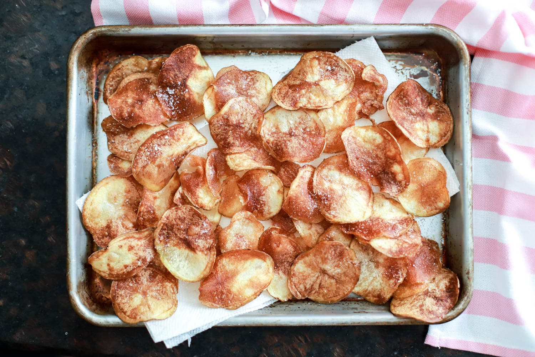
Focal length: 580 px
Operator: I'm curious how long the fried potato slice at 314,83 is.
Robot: 67 millimeters
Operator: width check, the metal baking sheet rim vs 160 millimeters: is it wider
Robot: yes
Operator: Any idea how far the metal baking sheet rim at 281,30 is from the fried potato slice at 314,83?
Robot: 53 millimeters
